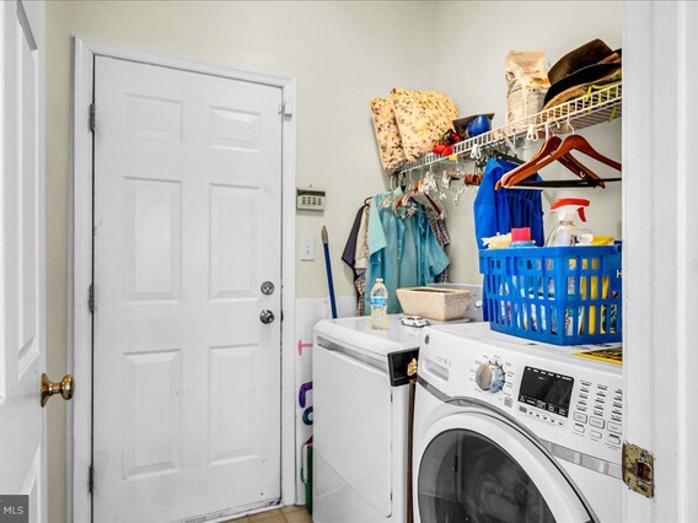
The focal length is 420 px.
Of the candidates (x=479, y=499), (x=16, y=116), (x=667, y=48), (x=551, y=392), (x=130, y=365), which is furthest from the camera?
(x=130, y=365)

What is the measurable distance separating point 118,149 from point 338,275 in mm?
1148

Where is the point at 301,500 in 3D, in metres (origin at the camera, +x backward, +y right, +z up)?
(-2.01, -0.23, -1.14)

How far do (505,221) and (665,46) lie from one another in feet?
3.58

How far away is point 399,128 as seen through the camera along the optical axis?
6.92 feet

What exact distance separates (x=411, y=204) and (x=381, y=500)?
1352mm

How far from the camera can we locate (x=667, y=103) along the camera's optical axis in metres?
0.45

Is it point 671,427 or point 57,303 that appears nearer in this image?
point 671,427

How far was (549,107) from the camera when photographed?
144 centimetres

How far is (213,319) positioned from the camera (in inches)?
74.5

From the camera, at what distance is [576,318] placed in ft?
3.23

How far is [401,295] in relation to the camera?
1981mm

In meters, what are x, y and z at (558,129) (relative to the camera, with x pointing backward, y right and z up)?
(-1.49, 0.73, 0.46)

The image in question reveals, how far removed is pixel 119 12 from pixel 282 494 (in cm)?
227

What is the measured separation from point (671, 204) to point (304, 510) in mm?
2034

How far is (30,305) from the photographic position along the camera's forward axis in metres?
0.70

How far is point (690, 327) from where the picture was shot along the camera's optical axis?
433mm

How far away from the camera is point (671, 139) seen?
45 centimetres

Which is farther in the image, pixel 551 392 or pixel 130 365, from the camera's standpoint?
pixel 130 365

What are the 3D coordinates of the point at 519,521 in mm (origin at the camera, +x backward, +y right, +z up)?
(-878, 350, -536)

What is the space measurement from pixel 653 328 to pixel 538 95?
52.2 inches

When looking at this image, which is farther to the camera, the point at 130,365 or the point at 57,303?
the point at 130,365

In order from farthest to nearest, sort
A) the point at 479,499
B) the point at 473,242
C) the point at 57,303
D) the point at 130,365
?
1. the point at 473,242
2. the point at 130,365
3. the point at 57,303
4. the point at 479,499
